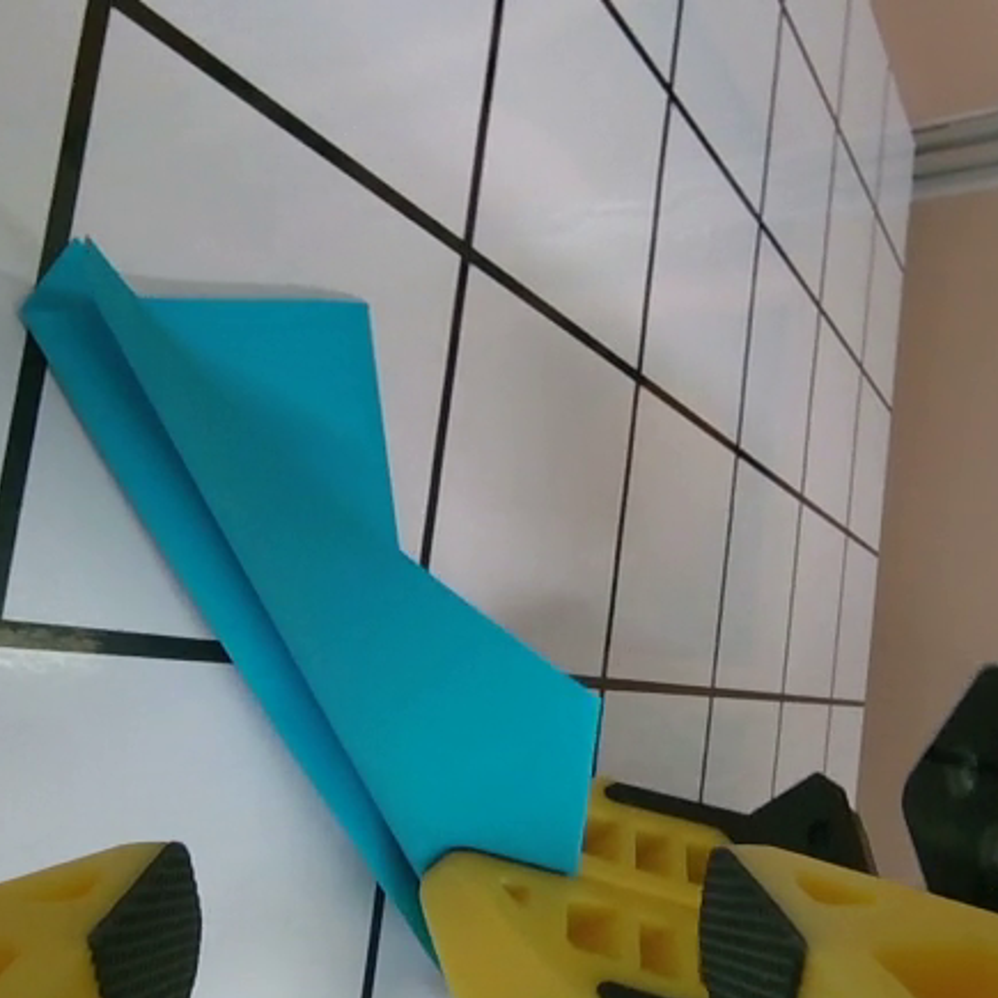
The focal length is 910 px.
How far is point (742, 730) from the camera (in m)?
0.403
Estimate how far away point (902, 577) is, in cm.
65.8
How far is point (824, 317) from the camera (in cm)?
47.4
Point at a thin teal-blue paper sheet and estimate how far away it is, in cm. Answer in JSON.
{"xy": [228, 411], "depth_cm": 15.5}
